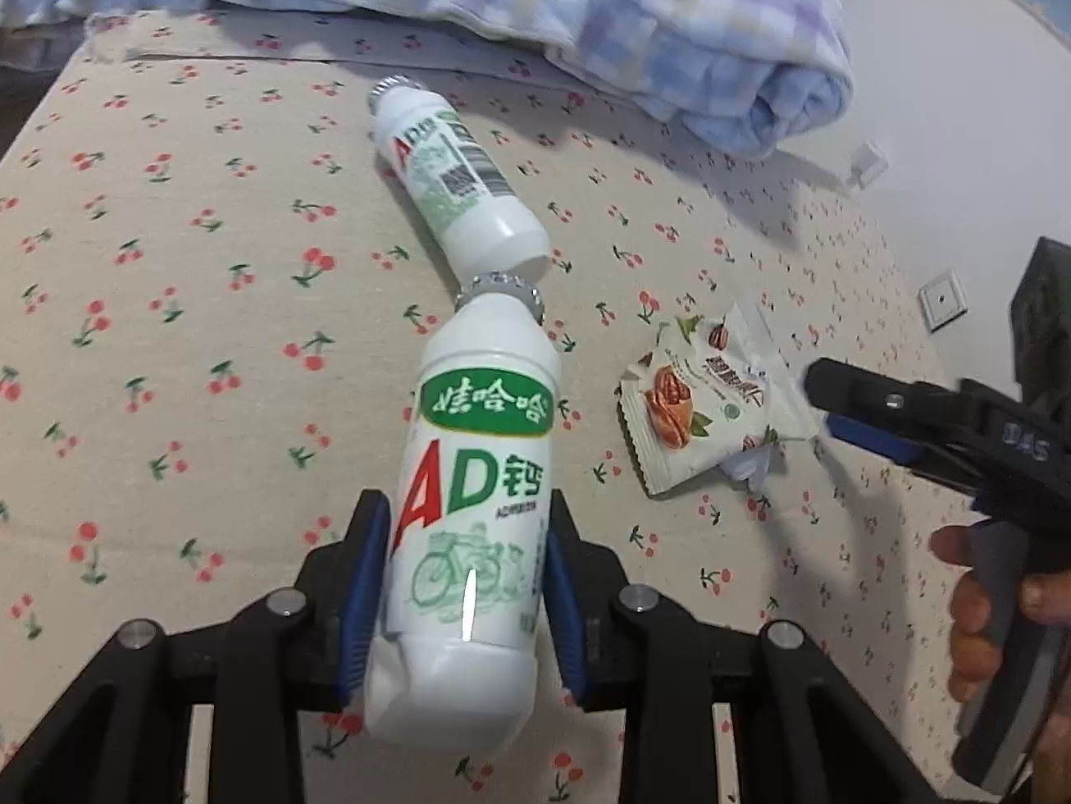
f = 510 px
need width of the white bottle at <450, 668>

~3.1 centimetres

